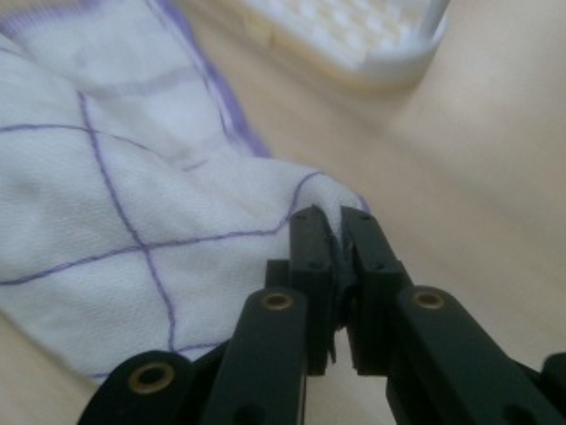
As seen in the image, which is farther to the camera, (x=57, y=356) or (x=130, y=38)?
(x=130, y=38)

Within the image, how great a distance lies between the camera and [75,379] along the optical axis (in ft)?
0.356

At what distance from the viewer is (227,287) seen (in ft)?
0.396

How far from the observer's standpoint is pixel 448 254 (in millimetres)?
148

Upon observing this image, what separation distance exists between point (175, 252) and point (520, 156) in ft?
0.495

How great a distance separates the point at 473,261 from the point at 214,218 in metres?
0.100

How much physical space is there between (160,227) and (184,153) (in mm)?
48

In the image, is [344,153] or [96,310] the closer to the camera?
[96,310]

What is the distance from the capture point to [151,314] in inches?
4.43

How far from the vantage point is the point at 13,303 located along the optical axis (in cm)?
12.2

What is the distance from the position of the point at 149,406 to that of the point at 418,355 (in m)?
0.039

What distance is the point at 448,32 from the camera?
0.197m

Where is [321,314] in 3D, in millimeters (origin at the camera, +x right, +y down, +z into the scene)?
(8, 20, 76)

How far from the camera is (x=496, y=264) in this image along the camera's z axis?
5.77 inches

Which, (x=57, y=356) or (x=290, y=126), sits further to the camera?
(x=290, y=126)

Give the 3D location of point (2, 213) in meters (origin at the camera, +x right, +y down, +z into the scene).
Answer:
(-0.087, 0.000, 0.121)

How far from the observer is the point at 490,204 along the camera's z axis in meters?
0.157
